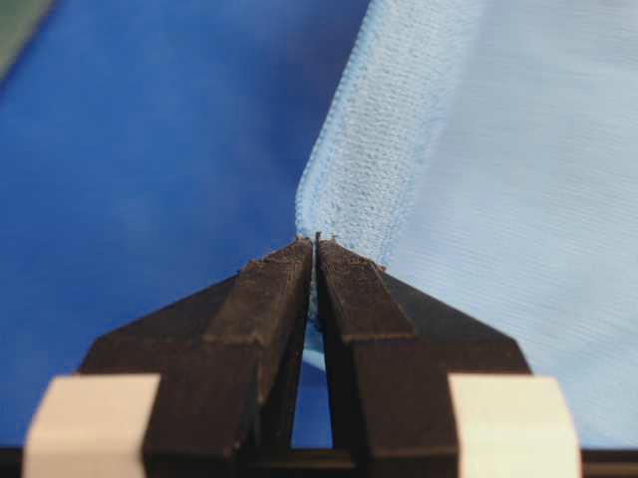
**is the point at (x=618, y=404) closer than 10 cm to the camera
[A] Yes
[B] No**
[B] No

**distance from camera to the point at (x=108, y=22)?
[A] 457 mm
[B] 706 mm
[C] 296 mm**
[C] 296 mm

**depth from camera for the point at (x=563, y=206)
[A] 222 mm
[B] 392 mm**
[A] 222 mm

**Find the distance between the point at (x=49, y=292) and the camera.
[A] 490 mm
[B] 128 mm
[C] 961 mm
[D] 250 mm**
[D] 250 mm

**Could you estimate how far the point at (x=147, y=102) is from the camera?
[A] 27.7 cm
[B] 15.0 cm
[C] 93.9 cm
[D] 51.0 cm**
[A] 27.7 cm

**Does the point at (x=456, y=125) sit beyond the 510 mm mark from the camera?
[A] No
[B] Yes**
[A] No

